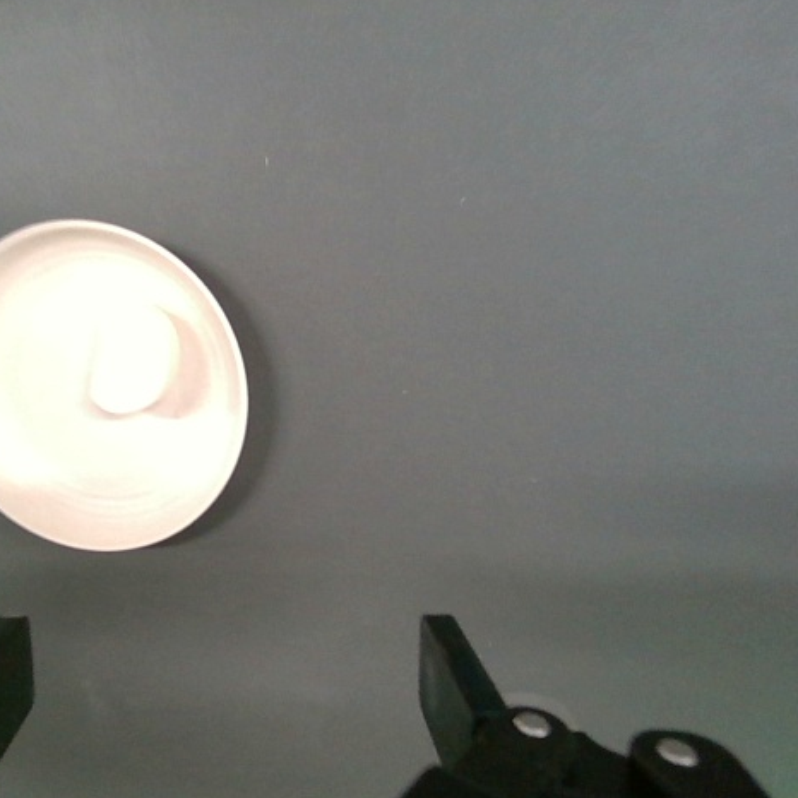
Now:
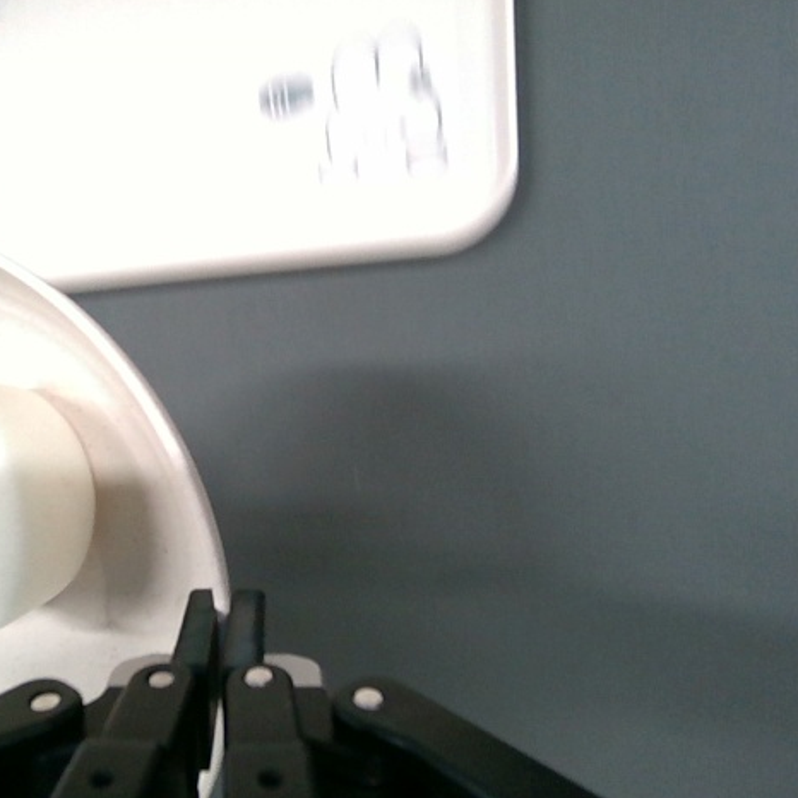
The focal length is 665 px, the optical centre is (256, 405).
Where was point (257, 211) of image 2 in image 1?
out of view
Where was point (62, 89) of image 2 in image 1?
out of view
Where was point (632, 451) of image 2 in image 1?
[486, 107]
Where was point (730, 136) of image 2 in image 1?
out of view
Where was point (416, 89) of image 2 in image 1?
out of view
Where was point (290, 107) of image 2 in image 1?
out of view
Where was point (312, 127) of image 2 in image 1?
out of view
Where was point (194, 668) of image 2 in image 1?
on the gripper
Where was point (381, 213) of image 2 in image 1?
out of view
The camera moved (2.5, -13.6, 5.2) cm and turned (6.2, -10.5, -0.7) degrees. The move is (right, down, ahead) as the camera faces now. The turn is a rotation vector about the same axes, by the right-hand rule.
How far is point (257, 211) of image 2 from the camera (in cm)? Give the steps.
In image 1: out of view, so can't triangulate
Depth ≈ 32.1 cm
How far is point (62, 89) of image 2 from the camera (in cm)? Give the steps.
In image 1: out of view, so can't triangulate
Depth ≈ 35.1 cm
